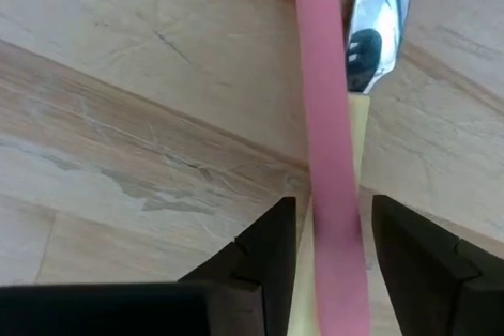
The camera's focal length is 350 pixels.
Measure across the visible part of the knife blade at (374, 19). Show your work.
Actual size ~ 1.6 cm
Endpoints: (350, 15), (405, 25)
Apparent size = sqrt((405 - 350)**2 + (25 - 15)**2) = 56 px
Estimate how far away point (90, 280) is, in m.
0.117
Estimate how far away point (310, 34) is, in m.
0.089
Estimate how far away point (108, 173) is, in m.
0.102
